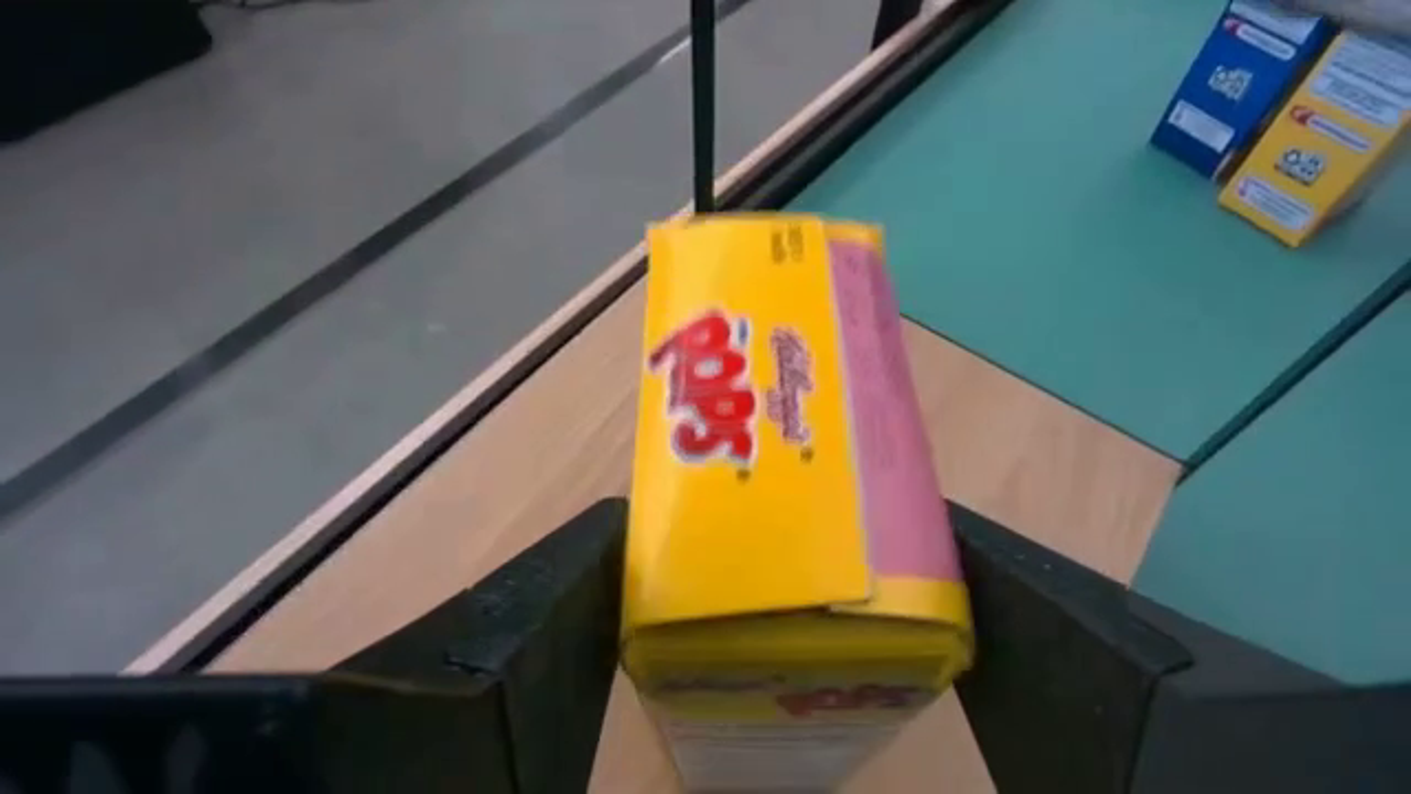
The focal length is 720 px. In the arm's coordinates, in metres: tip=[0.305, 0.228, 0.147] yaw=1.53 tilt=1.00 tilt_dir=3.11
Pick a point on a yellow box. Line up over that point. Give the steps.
Yellow box: at (796, 605)
Going straight down, the gripper lands at: (777, 528)
Gap right in the picture ≈ 0.000 m
Gap up in the picture ≈ -0.021 m
Picture right, in the arm's axes = (cos(yaw), sin(yaw)) = (cos(1.53), sin(1.53)) = (0.041, 0.999)
Picture up, in the arm's axes = (-sin(yaw), cos(yaw)) = (-0.999, 0.041)
Move = gap right × picture right + gap up × picture up = 0.000 × (0.041, 0.999) + (-0.021) × (-0.999, 0.041) = (0.021, -0.001) m
New position = tip + move = (0.305, 0.228) + (0.021, -0.001) = (0.326, 0.227) m
Distance to move = √(0.021² + (-0.001)²) = 0.021 m
Lined up to begin with (within 0.02 m)? 0.021 ≥ 0.02, so no
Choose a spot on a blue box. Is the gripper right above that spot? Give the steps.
Blue box: at (1266, 43)
Going straight down, the gripper lands at: (777, 528)
Gap right in the picture ≈ 0.244 m
Gap up in the picture ≈ 0.278 m
Picture right, in the arm's axes = (cos(yaw), sin(yaw)) = (cos(1.53), sin(1.53)) = (0.041, 0.999)
Picture up, in the arm's axes = (-sin(yaw), cos(yaw)) = (-0.999, 0.041)
Move = gap right × picture right + gap up × picture up = 0.244 × (0.041, 0.999) + 0.278 × (-0.999, 0.041) = (-0.268, 0.255) m
New position = tip + move = (0.305, 0.228) + (-0.268, 0.255) = (0.037, 0.483) m
Distance to move = √((-0.268)² + 0.255²) = 0.370 m
Lined up (within 0.02 m)? 0.370 ≥ 0.02, so no
